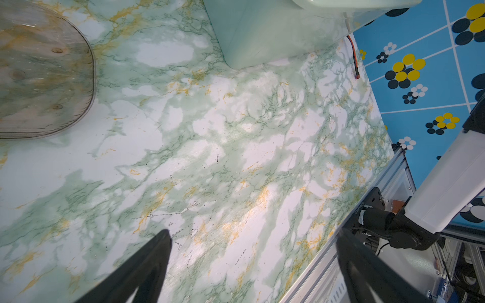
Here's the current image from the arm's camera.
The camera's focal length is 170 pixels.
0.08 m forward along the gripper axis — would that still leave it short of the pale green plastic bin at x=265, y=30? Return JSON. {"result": true}
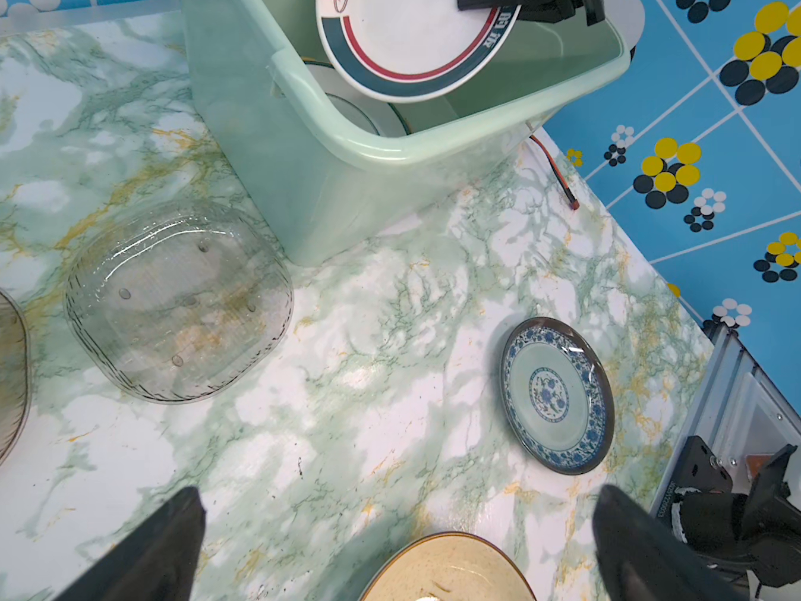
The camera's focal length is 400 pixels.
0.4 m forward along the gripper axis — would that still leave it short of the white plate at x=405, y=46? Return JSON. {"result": false}
